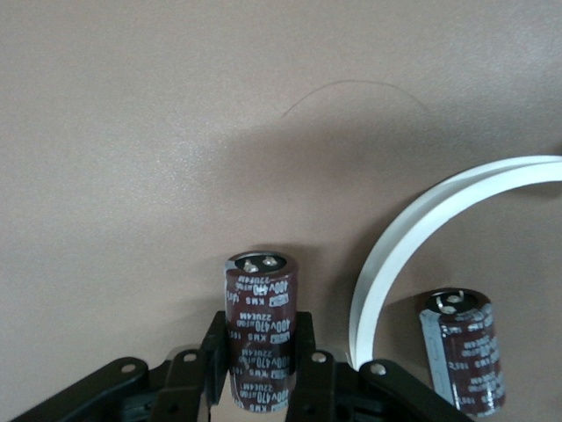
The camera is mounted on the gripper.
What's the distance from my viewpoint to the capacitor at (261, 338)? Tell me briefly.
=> The range from the camera to the capacitor at (261, 338) is 0.130 m.
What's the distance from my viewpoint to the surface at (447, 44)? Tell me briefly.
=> The range from the camera to the surface at (447, 44) is 0.145 m.
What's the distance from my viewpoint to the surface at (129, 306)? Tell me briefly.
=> The range from the camera to the surface at (129, 306) is 0.171 m.
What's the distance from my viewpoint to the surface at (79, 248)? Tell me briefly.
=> The range from the camera to the surface at (79, 248) is 0.167 m.
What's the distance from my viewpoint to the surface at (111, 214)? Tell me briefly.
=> The range from the camera to the surface at (111, 214) is 0.163 m.
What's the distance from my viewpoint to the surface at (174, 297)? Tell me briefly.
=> The range from the camera to the surface at (174, 297) is 0.169 m.
